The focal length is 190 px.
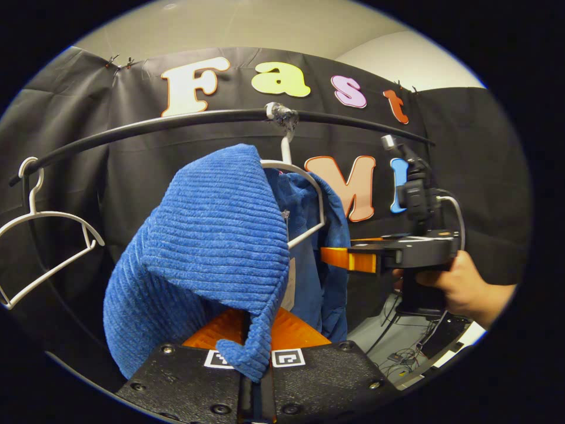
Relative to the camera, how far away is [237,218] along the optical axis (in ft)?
0.318

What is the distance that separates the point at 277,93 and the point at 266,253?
0.688 meters

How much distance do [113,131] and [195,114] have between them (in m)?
0.093

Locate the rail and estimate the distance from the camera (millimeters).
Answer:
(159,126), 144 millimeters

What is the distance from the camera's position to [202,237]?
8.6 centimetres

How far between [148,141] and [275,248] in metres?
0.636

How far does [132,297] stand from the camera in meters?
0.067

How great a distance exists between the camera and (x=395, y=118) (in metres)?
0.763

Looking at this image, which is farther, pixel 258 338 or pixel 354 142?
pixel 354 142

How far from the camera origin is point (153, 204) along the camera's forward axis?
0.489 m

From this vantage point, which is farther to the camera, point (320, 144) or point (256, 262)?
point (320, 144)

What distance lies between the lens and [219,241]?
3.43 inches

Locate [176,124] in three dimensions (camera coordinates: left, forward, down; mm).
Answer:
(104, 152, -105)

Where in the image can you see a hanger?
[322, 206]

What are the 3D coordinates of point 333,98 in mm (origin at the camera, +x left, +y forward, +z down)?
(-236, 630, -527)

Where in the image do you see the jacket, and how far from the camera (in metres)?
(212, 247), 0.085 metres

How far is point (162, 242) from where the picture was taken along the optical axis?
0.077 meters

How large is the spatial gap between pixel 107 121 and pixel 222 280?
78.3 cm

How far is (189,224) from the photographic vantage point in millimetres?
87

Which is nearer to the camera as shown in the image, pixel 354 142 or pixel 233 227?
pixel 233 227
